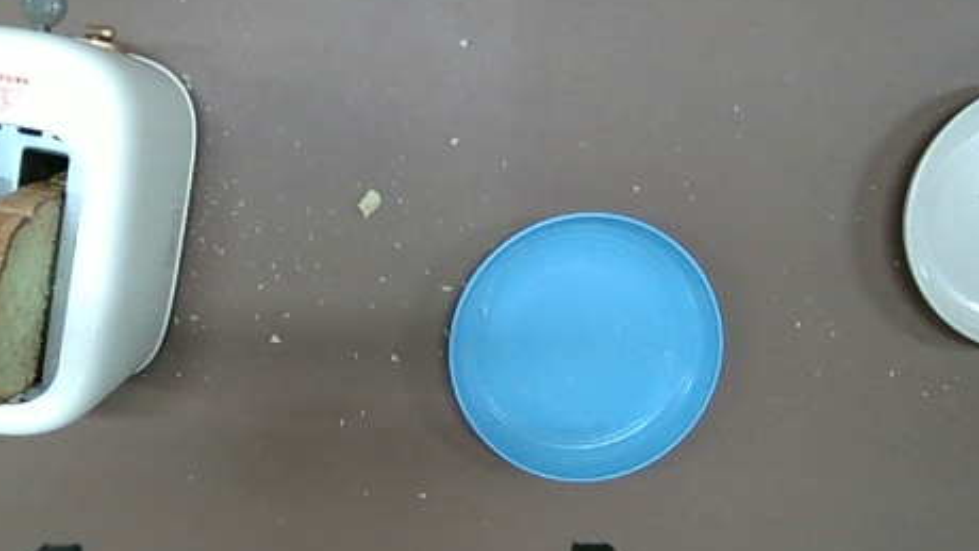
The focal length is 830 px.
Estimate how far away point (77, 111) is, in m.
0.430
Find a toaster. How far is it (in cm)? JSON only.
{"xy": [41, 103], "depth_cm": 42.8}
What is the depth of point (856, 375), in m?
0.622
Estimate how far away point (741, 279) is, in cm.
61.1
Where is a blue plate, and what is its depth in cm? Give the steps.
Location: (584, 330)
Endpoints: (450, 346), (722, 346)
Apparent size = 722 − 450 = 272 px
Physical size ≈ 19.9 cm
Distance = focal length × physical size / apparent size = 830 × 19.9 / 272 = 60.7 cm
